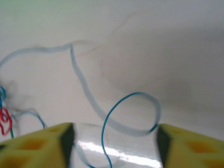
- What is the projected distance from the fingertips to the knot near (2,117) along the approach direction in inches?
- The knot near (2,117) is 4.6 inches ahead.
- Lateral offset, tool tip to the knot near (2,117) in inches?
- From here, 7.3 inches left.
